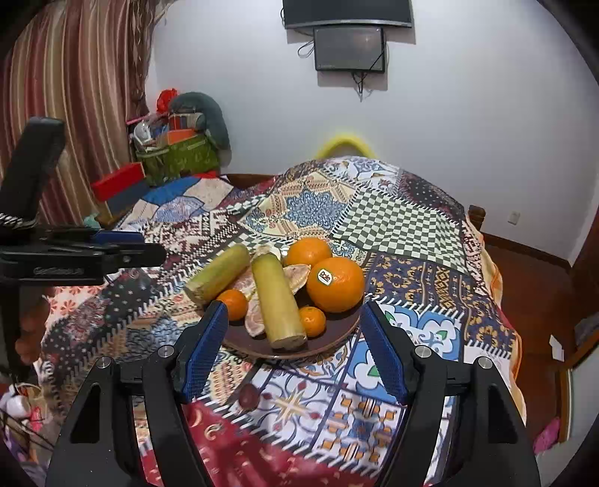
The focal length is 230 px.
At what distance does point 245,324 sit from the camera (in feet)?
0.804

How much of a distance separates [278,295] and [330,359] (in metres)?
0.084

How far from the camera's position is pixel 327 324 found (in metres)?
0.243

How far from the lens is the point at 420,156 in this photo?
114.0 cm

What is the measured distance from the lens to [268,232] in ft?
1.385

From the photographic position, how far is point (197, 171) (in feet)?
4.913

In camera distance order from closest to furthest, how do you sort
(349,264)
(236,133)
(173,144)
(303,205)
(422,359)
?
(422,359) → (349,264) → (303,205) → (173,144) → (236,133)

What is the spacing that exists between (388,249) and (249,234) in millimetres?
247

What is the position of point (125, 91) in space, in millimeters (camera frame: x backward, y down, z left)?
(-1176, -1277, 1350)

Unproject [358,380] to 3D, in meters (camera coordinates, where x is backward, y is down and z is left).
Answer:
(-0.186, 0.123, -0.062)

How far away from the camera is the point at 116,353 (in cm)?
19.6

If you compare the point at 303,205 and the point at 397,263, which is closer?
the point at 397,263

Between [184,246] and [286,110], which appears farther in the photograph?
[286,110]

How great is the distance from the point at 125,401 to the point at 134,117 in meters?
2.185

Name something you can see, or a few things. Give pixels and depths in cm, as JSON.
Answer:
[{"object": "small dark fruit", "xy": [248, 398], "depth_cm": 17.3}, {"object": "white sticker", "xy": [325, 277], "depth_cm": 23.7}, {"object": "patchwork-patterned tablecloth", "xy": [393, 224], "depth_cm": 44.1}, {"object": "dark brown round plate", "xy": [337, 333], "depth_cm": 22.2}]

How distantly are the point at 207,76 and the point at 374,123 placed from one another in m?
1.238

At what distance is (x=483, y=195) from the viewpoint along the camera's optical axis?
3.498ft

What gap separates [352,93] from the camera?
1.079 metres
